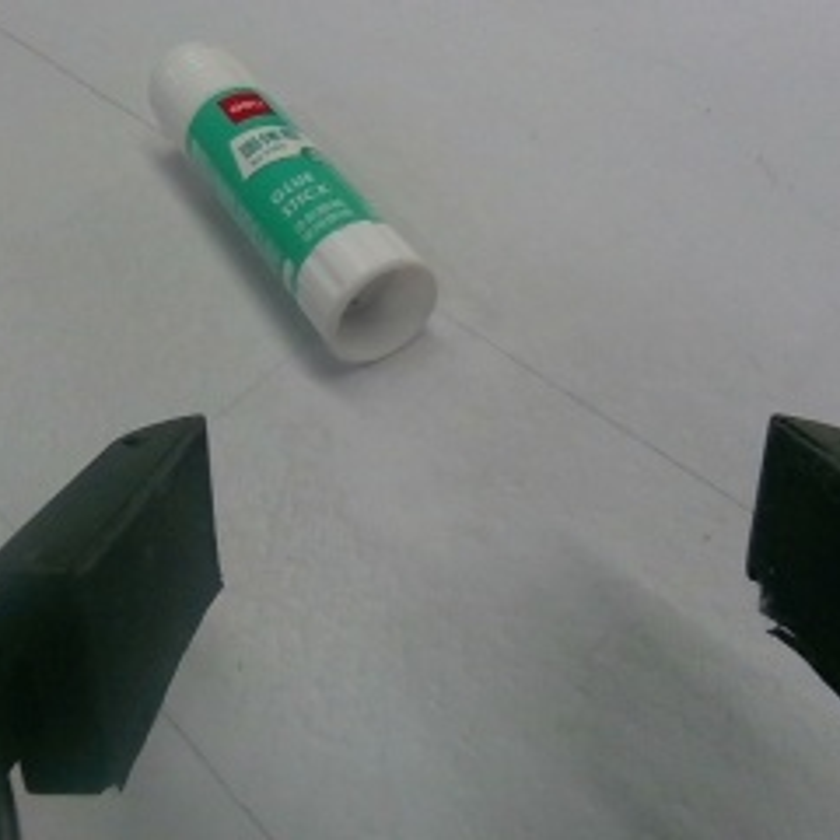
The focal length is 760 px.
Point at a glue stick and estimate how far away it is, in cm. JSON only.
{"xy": [358, 278], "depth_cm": 14.3}
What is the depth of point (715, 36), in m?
0.220
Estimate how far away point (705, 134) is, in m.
0.196
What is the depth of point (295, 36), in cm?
23.5
